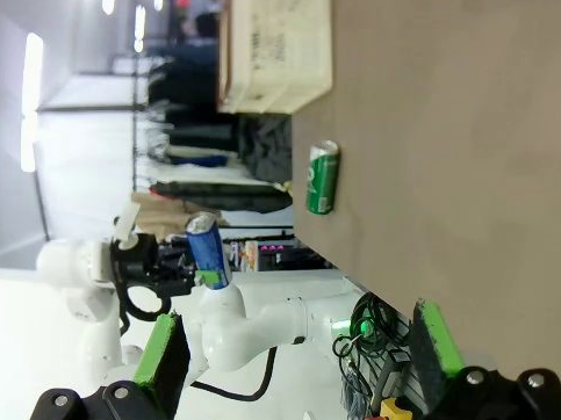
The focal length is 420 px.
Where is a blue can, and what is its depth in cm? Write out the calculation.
Location: (202, 230)
Edges: (195, 255), (222, 247)
Size in pixels = √((222 - 195)² + (255 - 247)²) = 28 px
Real size ≈ 4.7 cm
Depth = focal length · real size / size in pixels = 420 · 4.7 / 28 = 70.5 cm
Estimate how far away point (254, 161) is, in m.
2.048
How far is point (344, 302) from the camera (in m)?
0.998
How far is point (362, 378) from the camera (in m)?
0.884
